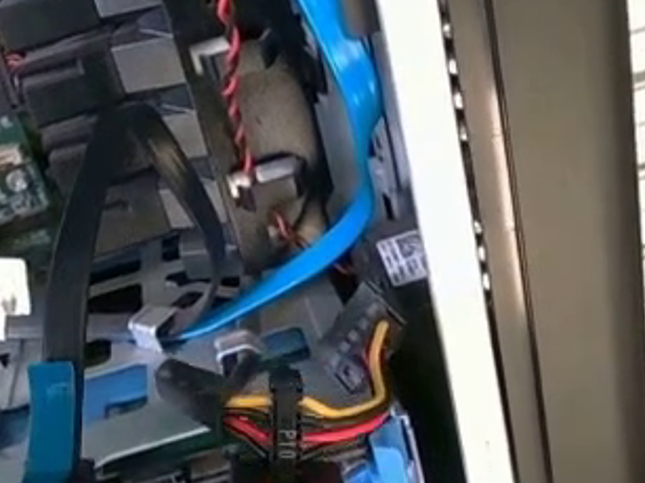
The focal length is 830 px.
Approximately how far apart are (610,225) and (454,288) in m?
0.033

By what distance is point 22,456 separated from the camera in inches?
8.01

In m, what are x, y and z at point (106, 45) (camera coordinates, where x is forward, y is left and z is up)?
(0.207, 0.055, 0.050)

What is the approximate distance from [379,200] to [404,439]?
0.191 ft

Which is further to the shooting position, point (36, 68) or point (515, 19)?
point (36, 68)

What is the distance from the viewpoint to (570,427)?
18.9 centimetres

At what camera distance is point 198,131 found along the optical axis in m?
0.212

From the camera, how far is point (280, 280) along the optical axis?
22.7cm

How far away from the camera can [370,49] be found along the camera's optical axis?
0.502ft

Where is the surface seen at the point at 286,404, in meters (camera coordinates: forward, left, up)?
(0.153, 0.007, -0.030)

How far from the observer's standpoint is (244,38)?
0.665 feet

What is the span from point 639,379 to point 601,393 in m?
0.010

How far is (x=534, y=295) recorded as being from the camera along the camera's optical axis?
172 millimetres

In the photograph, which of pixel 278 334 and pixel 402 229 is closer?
pixel 402 229

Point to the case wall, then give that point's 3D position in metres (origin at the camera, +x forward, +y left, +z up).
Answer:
(431, 164), at (0.157, -0.020, 0.014)

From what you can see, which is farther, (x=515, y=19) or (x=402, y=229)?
(x=402, y=229)

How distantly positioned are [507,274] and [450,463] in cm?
5.5

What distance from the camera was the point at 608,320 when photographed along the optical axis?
7.08 inches
